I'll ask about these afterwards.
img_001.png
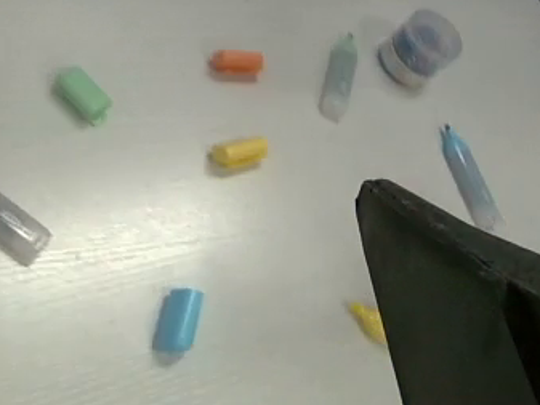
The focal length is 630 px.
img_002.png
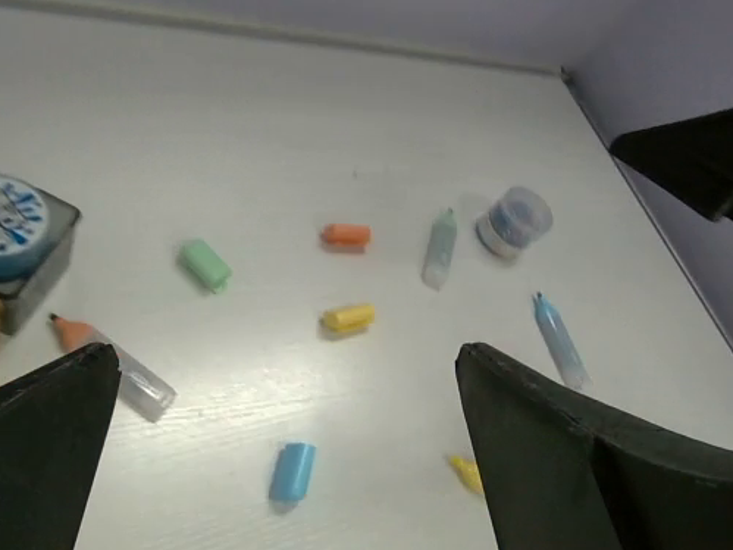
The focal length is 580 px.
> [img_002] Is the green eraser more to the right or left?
left
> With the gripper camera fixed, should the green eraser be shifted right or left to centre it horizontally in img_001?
right
